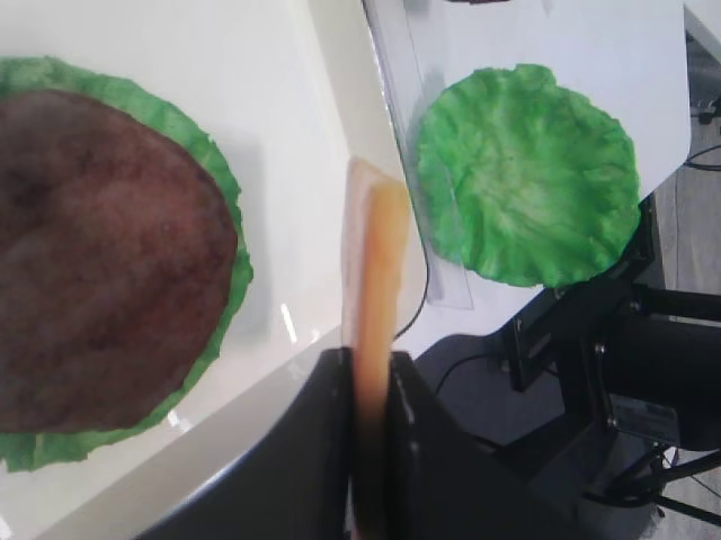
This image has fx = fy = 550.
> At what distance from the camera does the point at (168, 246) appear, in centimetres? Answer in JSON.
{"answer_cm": 16.4}
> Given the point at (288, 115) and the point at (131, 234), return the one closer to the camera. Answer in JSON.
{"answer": "point at (131, 234)"}
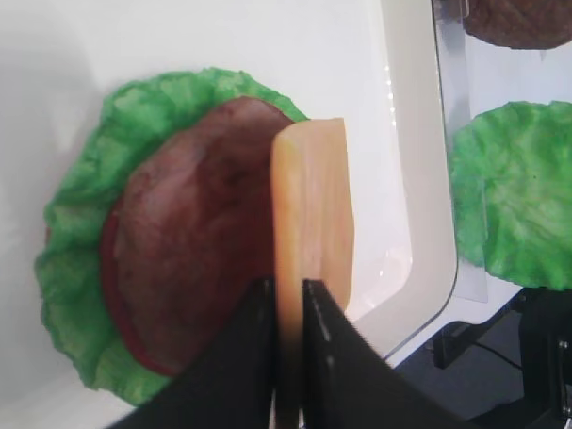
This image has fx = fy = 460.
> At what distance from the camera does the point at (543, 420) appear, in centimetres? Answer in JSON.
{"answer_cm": 44.6}
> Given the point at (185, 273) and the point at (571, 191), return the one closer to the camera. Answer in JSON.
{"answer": "point at (185, 273)"}
